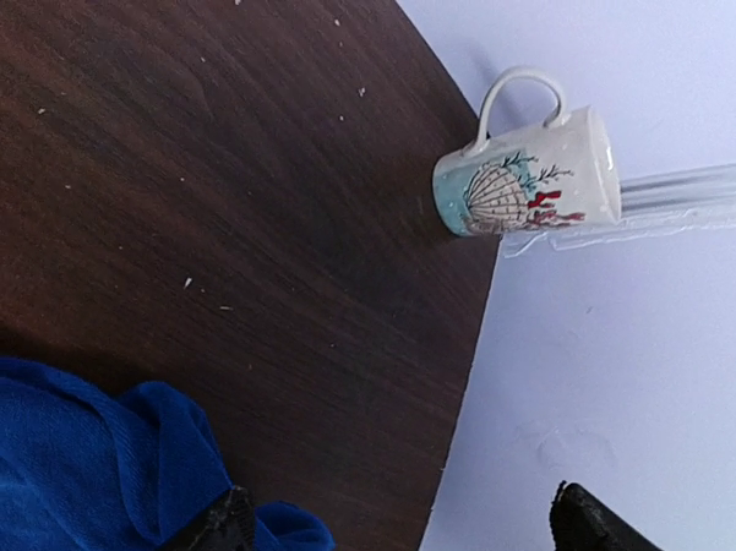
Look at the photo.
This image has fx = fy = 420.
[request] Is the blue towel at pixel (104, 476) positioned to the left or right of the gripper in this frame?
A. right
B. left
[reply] B.
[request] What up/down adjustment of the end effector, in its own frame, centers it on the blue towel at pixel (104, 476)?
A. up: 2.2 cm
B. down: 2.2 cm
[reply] B.
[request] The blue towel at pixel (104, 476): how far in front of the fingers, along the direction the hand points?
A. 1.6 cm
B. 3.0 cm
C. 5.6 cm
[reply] A.
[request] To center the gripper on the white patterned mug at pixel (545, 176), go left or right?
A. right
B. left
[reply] A.
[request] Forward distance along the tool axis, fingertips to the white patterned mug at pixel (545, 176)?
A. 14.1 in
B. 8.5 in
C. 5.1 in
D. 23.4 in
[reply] B.
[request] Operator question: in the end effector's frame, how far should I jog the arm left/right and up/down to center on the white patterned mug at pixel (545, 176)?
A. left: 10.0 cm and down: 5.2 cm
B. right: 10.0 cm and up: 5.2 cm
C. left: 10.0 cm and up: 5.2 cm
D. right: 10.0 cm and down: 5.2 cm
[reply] B.
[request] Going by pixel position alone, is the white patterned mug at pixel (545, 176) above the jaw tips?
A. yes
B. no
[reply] A.
